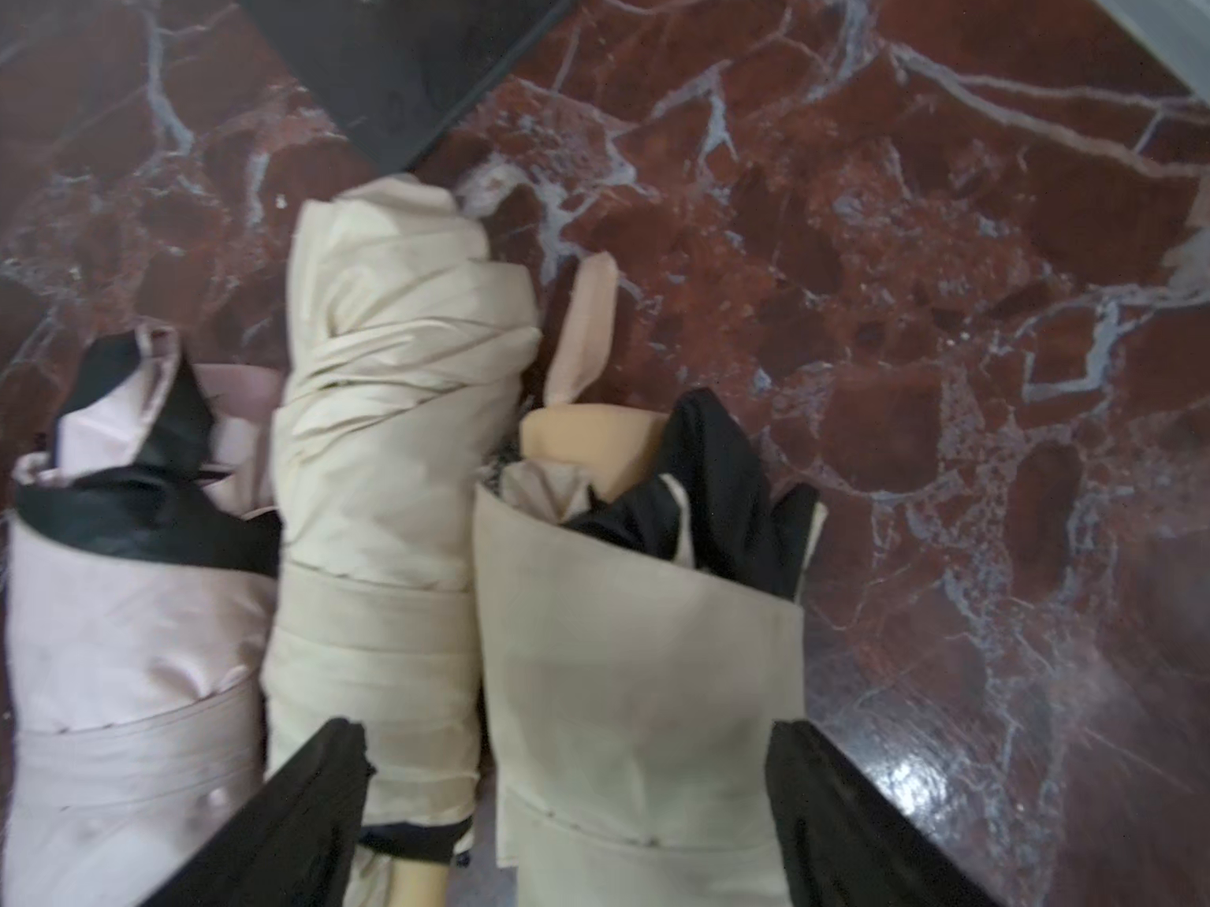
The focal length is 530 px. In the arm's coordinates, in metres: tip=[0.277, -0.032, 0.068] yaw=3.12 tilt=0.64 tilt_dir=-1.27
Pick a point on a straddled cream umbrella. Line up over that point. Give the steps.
Straddled cream umbrella: at (644, 656)
Spot straight below the gripper: (581, 718)
Gap right in the image ~ 0.013 m
Gap up in the image ~ 0.012 m
Image right, in the arm's axes = (cos(yaw), sin(yaw)) = (cos(3.12), sin(3.12)) = (-1.000, 0.022)
Image up, in the arm's axes = (-sin(yaw), cos(yaw)) = (-0.022, -1.000)
Move = gap right * image right + gap up * image up = 0.013 * (-1.000, 0.022) + 0.012 * (-0.022, -1.000) = (-0.013, -0.012) m
New position = tip + move = (0.277, -0.032) + (-0.013, -0.012) = (0.264, -0.044) m
Distance to move = sqrt((-0.013)**2 + (-0.012)**2) = 0.018 m
Lined up to begin with (within 0.02 m)? 0.018 < 0.02, so yes
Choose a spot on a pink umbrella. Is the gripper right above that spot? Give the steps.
Pink umbrella: at (127, 633)
Spot straight below the gripper: (581, 718)
Gap right in the image ~ -0.116 m
Gap up in the image ~ 0.008 m
Image right, in the arm's axes = (cos(yaw), sin(yaw)) = (cos(3.12), sin(3.12)) = (-1.000, 0.022)
Image up, in the arm's axes = (-sin(yaw), cos(yaw)) = (-0.022, -1.000)
Move = gap right * image right + gap up * image up = -0.116 * (-1.000, 0.022) + 0.008 * (-0.022, -1.000) = (0.116, -0.011) m
New position = tip + move = (0.277, -0.032) + (0.116, -0.011) = (0.393, -0.043) m
Distance to move = sqrt(0.116**2 + (-0.011)**2) = 0.117 m
Lined up (within 0.02 m)? 0.117 >= 0.02, so no
